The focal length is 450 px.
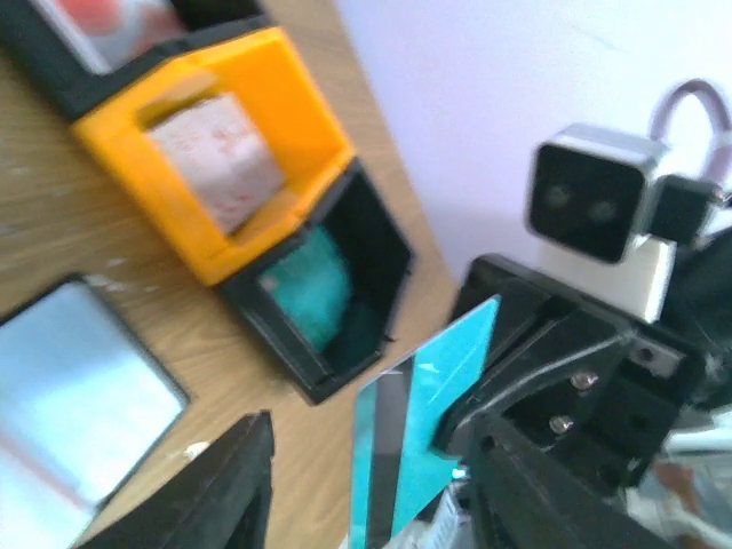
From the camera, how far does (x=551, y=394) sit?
169 mm

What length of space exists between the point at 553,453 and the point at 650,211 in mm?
97

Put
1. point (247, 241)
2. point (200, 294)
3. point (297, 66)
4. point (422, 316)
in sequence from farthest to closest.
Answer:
point (422, 316) > point (297, 66) > point (200, 294) > point (247, 241)

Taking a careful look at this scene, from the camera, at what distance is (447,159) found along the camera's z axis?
2.335 ft

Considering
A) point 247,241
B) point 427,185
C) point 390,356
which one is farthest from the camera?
point 427,185

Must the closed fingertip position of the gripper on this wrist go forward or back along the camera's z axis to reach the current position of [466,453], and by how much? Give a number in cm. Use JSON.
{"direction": "forward", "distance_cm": 4.4}

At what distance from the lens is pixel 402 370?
0.342ft

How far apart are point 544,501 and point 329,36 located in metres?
0.672

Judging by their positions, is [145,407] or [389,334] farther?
[389,334]

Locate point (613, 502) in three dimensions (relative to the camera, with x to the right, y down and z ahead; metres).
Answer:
(0.094, 0.084, 0.168)

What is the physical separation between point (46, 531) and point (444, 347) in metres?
0.208

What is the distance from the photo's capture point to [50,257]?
0.245 metres

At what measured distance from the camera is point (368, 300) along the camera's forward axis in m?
0.427

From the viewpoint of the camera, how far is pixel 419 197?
2.465ft

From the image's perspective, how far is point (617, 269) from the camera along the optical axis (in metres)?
0.182

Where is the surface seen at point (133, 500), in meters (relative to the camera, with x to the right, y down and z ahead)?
(-0.126, 0.121, 0.242)

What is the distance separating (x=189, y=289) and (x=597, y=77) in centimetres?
58.7

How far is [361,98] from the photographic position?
2.120 feet

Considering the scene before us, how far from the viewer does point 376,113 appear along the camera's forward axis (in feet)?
2.209

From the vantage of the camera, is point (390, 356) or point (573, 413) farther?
point (390, 356)

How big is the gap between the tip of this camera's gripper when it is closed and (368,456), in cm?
2.1

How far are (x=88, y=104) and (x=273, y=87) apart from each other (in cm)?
16.2

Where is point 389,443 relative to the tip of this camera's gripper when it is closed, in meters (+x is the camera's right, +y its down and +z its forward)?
(0.006, 0.008, 0.021)

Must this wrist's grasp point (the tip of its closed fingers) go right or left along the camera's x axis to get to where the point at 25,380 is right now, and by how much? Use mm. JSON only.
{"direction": "left", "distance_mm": 162}

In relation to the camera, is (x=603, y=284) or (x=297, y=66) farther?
(x=297, y=66)

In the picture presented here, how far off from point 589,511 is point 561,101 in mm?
675

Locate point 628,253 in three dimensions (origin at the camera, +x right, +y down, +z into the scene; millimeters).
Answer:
(97, -10, 164)
